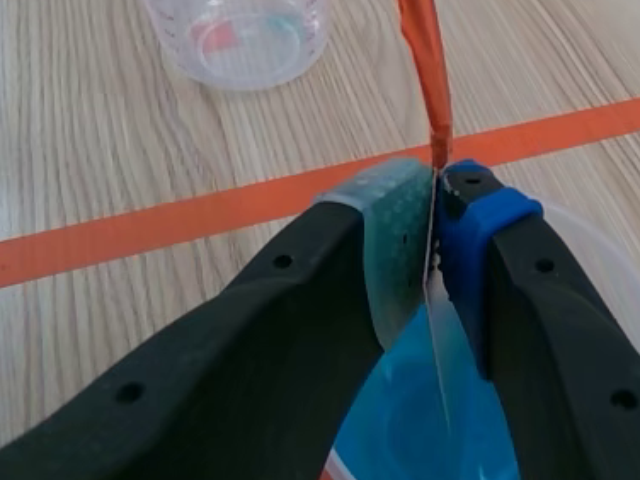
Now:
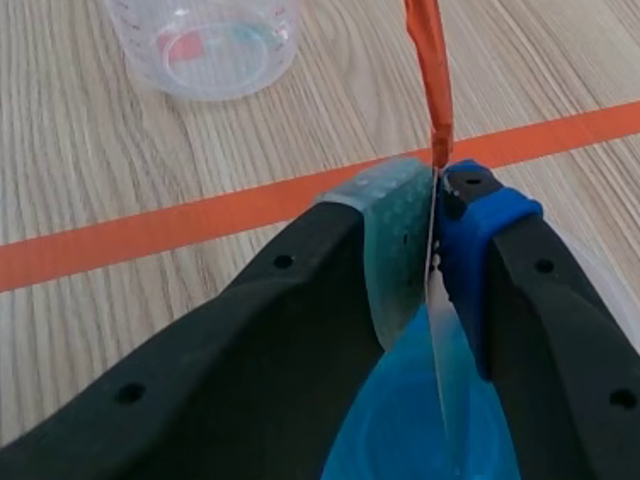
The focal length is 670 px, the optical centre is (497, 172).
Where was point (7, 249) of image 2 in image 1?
[49, 235]
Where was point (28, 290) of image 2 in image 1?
[68, 275]
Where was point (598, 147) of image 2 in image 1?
[629, 137]
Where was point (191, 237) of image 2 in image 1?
[224, 224]
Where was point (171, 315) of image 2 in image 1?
[204, 302]
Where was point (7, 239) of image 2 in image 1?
[49, 225]
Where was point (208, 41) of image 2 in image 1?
[241, 31]
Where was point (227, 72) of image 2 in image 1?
[259, 62]
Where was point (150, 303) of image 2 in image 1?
[185, 289]
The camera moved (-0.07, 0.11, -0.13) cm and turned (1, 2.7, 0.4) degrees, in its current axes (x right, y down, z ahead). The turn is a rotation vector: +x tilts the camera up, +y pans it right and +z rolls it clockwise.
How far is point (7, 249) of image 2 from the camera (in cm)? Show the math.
Match in image 1: (49, 235)
Lens distortion: too large to triangulate
Estimated depth ≈ 24.1 cm
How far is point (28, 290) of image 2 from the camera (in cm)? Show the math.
Match in image 1: (68, 275)
Lens distortion: too large to triangulate
Estimated depth ≈ 23.4 cm
